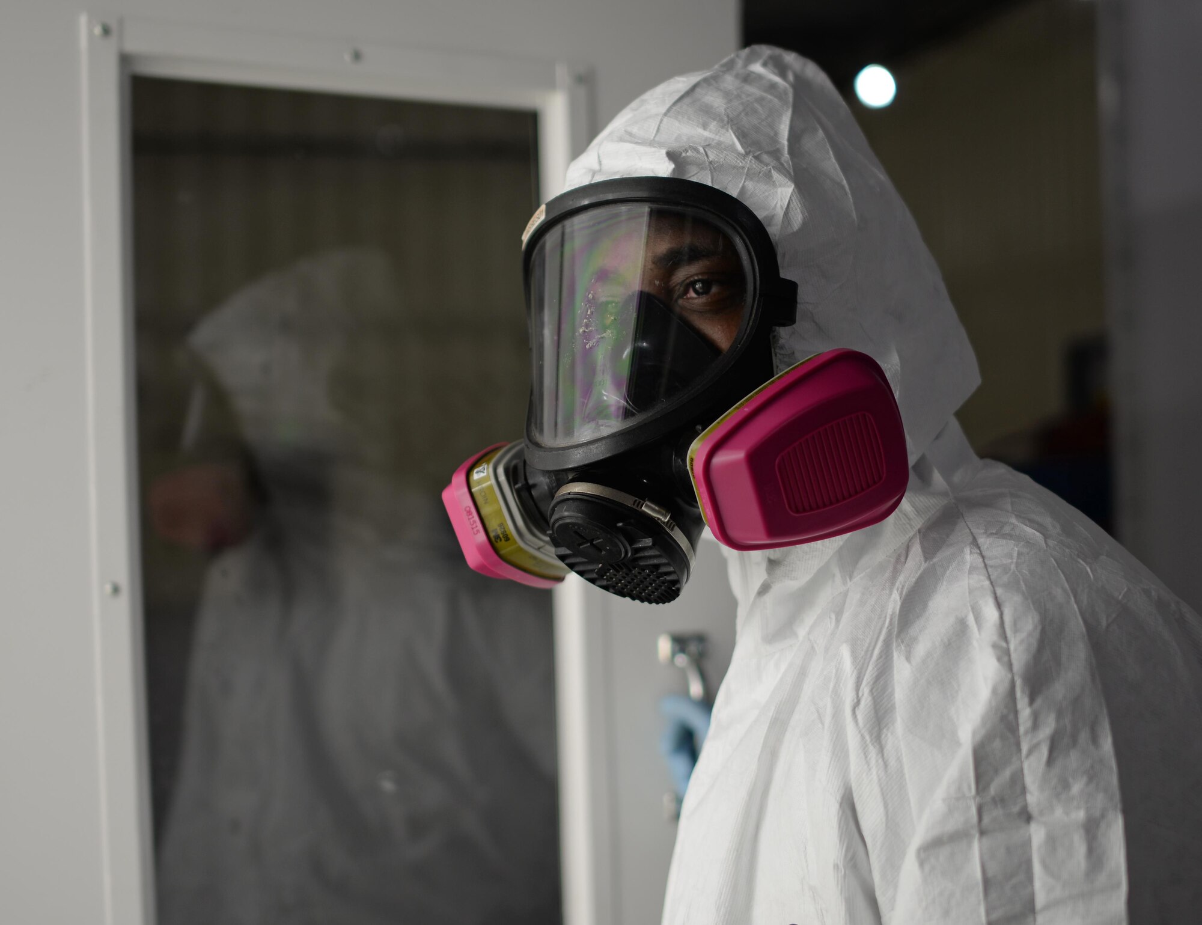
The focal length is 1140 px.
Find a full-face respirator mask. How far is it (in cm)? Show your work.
Position in the image: (669, 401)
Edges: (550, 585), (759, 225)
Span in pixels = sqrt((759 - 550)^2 + (585 - 225)^2) = 416 px
Actual span ≈ 22.5 cm
Distance = focal length * actual span / span in pixels = 1140 * 22.5 / 416 = 61.7 cm
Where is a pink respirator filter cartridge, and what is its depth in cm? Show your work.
Position in the image: (803, 455)
Edges: (704, 515), (894, 400)
Span in pixels = sqrt((894 - 704)^2 + (515 - 400)^2) = 222 px
Actual span ≈ 11.1 cm
Distance = focal length * actual span / span in pixels = 1140 * 11.1 / 222 = 57.0 cm
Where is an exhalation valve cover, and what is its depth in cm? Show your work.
Position in the image: (620, 542)
Edges: (552, 502), (686, 580)
Span in pixels = sqrt((686 - 552)^2 + (580 - 502)^2) = 155 px
Actual span ≈ 8.5 cm
Distance = focal length * actual span / span in pixels = 1140 * 8.5 / 155 = 62.5 cm
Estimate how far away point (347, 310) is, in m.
0.884
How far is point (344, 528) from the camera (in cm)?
89.0
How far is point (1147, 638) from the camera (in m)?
0.566
